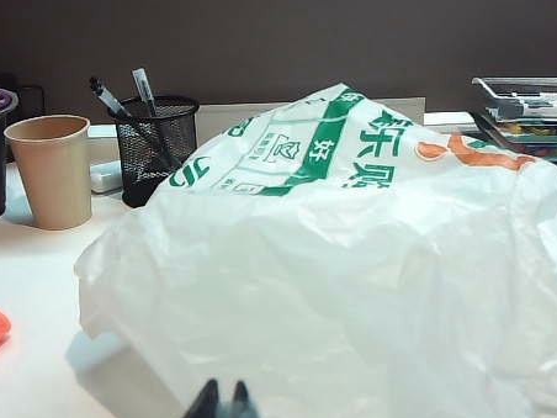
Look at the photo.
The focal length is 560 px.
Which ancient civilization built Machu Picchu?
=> Machu Picchu was built by the Inca in the 15th century.
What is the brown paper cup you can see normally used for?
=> It is normally used for holding drinks such as water, coffee or tea.
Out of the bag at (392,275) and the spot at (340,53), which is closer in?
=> The bag at (392,275)
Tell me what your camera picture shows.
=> It shows a crumpled white plastic bag on a white table, with a paper cup, a pen holder and a few other items around it.
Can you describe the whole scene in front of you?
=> A large white plastic bag with green and orange printing covers much of a white table. Behind it on the left are a brown paper cup and a black mesh holder with pens, and some clear plastic containers sit at the back right. The background is a plain dark surface, and the dark tips of a gripper show at the bottom edge.
